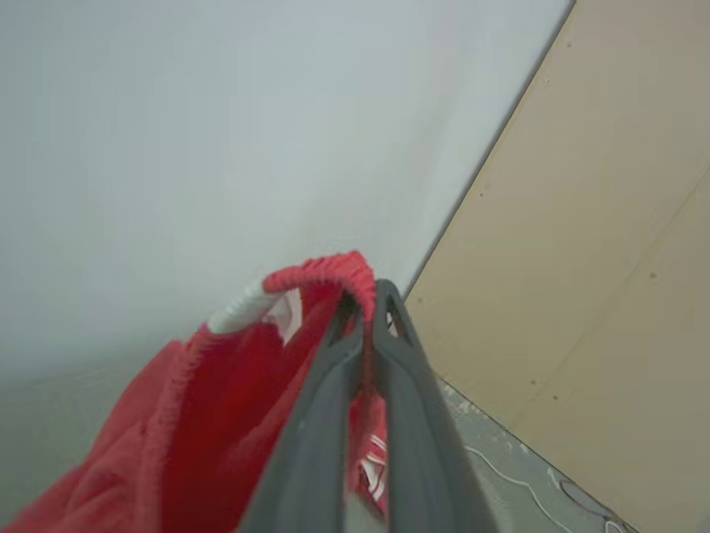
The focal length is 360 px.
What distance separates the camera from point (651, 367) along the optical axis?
68.7cm

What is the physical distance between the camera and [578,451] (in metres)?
0.765

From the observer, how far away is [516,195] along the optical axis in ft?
2.710

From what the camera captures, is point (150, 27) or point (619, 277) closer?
point (150, 27)

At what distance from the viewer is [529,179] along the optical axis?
0.813m

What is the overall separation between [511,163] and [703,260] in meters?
0.422

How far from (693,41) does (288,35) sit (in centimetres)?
80.3

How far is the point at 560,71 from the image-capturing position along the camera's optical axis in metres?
0.797

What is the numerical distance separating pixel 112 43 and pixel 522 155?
787 mm

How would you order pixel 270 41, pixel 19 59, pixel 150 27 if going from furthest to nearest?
pixel 270 41, pixel 150 27, pixel 19 59

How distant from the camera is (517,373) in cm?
82.6

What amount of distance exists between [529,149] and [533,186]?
3.33 inches

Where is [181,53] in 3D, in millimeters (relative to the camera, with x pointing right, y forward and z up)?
(-165, 349, 203)

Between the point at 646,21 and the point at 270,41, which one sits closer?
the point at 270,41

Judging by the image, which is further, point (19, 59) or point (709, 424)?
point (709, 424)

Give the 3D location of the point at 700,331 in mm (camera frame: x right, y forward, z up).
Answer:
(670, 647, -124)

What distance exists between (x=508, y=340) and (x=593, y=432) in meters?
0.262

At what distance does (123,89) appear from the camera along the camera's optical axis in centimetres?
33.5

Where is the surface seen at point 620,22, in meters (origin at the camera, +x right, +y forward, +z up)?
(0.559, 0.733, 0.515)

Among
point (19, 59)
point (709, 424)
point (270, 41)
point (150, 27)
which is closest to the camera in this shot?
point (19, 59)

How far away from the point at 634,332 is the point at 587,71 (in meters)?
0.572

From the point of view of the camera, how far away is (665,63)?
0.689 metres

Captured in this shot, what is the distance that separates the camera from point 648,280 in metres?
0.696
